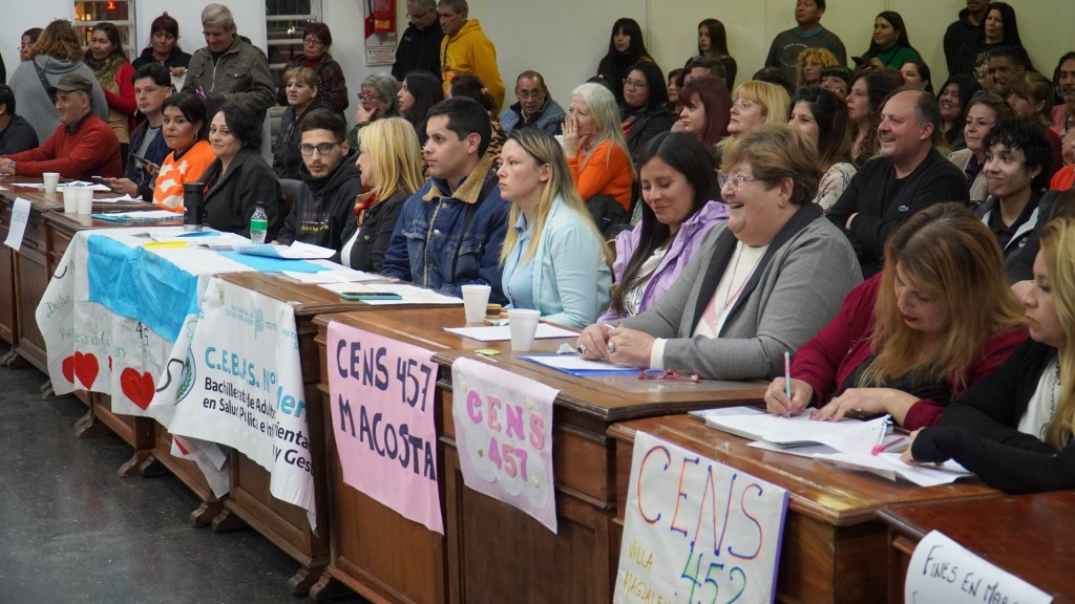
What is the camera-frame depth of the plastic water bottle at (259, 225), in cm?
489.8
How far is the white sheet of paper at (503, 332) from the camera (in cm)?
302.1
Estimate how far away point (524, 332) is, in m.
2.773
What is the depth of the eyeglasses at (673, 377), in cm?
258.2
